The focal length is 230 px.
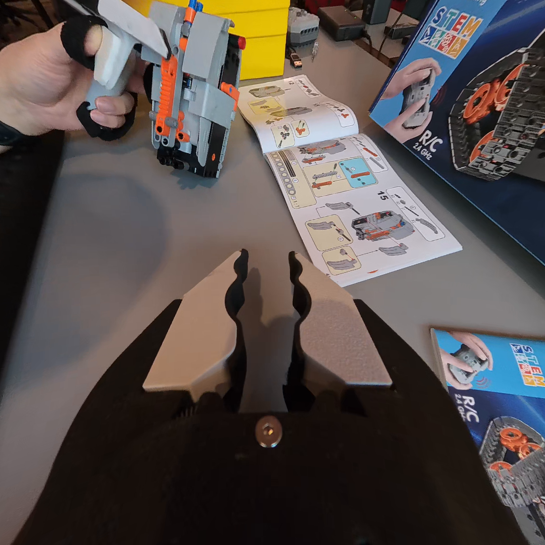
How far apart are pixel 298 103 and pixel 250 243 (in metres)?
0.246

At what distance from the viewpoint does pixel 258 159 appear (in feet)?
0.877

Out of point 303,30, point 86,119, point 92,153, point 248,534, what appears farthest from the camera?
point 303,30

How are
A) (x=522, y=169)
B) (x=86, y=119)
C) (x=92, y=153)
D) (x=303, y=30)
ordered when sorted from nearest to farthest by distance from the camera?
1. (x=522, y=169)
2. (x=86, y=119)
3. (x=92, y=153)
4. (x=303, y=30)

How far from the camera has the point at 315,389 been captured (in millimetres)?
72

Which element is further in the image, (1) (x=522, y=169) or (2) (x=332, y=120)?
(2) (x=332, y=120)

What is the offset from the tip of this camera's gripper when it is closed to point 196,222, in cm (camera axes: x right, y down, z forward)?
(-7.1, -3.5, 6.8)

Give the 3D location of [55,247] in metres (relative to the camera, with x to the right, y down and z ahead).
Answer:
(-0.199, -0.023, 0.209)

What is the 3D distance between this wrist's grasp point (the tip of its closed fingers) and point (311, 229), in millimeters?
74

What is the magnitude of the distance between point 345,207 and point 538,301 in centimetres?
16.1

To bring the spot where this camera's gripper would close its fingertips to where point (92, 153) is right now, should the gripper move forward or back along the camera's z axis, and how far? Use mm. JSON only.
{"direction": "forward", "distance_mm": 130}

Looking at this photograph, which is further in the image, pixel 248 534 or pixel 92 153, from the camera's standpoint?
pixel 92 153

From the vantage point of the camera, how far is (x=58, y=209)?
0.769 ft

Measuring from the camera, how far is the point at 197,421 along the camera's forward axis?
5.2 centimetres

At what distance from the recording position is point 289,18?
1.380ft

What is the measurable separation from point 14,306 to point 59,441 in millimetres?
111

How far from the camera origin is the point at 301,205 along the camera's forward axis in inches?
8.81

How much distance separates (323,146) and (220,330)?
257mm

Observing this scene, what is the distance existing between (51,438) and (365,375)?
187mm

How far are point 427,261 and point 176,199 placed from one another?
0.243 m

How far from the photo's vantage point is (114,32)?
17.7 cm

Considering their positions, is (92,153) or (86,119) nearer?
(86,119)

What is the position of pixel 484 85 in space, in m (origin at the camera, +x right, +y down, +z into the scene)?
(0.164, -0.144, 0.176)

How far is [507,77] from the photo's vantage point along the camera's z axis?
0.166 meters

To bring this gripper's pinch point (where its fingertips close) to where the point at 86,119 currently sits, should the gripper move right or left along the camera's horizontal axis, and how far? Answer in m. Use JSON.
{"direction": "left", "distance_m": 0.198}

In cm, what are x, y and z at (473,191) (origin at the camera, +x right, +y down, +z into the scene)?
(16.7, -6.7, 18.9)

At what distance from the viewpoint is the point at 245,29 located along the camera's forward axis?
1.047 feet
